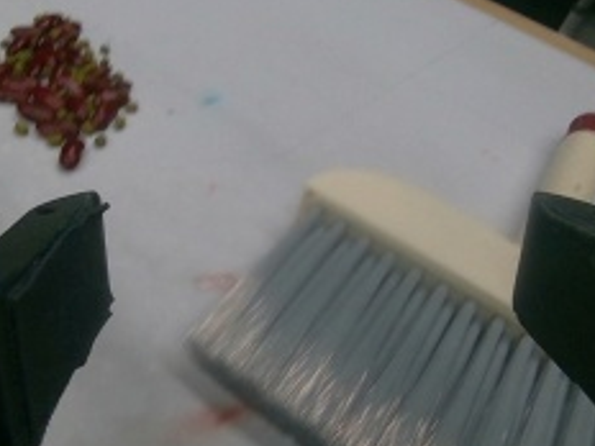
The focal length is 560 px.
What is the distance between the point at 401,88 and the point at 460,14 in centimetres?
14.6

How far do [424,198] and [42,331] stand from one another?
0.503ft

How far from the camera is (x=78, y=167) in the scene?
0.200m

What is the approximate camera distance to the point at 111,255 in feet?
0.580

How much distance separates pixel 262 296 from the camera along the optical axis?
0.569 ft

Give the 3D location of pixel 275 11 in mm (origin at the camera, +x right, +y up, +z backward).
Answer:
(-14, 130, -337)

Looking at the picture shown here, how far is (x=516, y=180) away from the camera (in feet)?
0.887

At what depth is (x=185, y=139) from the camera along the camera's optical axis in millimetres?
227

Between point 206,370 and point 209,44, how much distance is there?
0.189 metres

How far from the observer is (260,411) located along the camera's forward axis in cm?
15.3

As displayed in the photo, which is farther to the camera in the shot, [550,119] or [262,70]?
[550,119]

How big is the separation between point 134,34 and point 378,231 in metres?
0.173

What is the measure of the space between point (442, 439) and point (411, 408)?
1.1cm

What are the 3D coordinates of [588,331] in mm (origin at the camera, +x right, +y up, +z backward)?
(41, -16, -82)

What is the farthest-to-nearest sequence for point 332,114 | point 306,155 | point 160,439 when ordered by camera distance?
point 332,114 > point 306,155 > point 160,439

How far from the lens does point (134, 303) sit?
0.167m

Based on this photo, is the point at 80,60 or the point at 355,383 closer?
the point at 355,383

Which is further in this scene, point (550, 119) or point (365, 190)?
point (550, 119)

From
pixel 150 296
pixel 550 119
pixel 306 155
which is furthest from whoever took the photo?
pixel 550 119

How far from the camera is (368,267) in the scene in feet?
0.604

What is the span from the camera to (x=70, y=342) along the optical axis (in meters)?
0.081

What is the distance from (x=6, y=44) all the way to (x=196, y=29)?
98 millimetres

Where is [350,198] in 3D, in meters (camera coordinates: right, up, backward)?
(0.018, 0.008, -0.192)
